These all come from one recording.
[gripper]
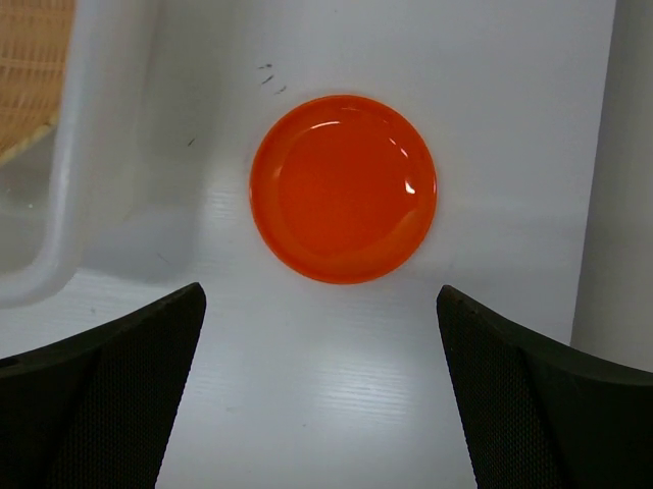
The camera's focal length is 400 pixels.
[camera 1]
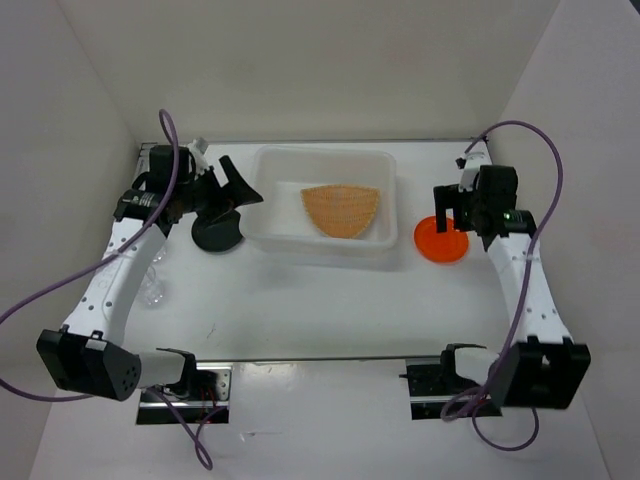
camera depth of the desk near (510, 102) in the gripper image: 344 millimetres
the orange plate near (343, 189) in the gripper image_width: 155 millimetres
